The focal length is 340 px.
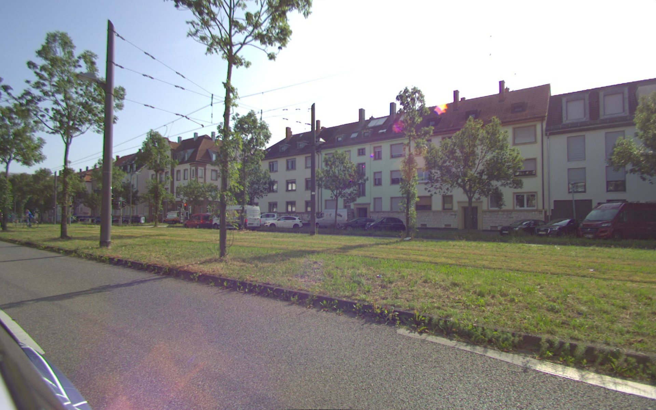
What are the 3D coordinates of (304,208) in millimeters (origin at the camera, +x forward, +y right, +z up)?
(49114, -2678, -707)

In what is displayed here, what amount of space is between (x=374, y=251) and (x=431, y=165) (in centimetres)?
1564

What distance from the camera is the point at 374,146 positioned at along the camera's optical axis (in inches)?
1669

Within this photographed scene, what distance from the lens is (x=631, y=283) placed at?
5960mm

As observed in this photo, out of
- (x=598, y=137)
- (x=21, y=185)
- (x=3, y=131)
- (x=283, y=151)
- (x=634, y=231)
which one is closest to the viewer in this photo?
(x=634, y=231)

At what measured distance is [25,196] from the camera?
208ft

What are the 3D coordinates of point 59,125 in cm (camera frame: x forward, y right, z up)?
(1655, -1279, 368)

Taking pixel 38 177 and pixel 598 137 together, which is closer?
pixel 598 137

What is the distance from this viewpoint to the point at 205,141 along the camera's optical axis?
243ft

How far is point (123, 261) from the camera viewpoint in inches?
372

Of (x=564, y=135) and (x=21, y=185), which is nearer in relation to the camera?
(x=564, y=135)

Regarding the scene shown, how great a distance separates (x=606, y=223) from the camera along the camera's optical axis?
1995 cm

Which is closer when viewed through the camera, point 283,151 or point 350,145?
point 350,145

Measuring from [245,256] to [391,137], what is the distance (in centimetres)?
3363

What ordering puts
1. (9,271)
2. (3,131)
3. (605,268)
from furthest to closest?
(3,131) > (9,271) > (605,268)

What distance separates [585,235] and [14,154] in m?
37.3

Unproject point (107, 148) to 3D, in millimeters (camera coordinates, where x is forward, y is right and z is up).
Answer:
(12804, -8094, 2039)

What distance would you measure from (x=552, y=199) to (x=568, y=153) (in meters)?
4.09

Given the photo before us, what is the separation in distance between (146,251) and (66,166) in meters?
8.90

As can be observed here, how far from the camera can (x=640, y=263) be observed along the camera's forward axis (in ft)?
29.1

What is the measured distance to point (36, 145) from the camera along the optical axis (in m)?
25.0

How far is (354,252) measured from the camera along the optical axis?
11.8 m

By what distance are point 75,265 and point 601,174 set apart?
36569 mm
